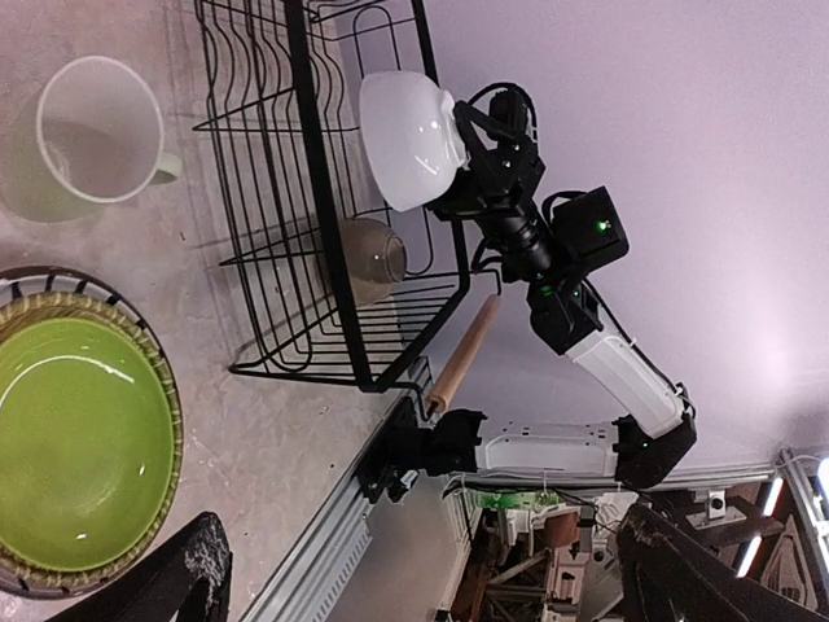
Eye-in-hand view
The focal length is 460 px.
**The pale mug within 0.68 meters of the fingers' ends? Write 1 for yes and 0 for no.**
1

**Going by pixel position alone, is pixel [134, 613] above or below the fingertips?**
Below

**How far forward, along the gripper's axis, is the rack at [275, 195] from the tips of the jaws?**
0.384 meters

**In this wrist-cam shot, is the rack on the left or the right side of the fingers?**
Left

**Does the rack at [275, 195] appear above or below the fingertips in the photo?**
Above

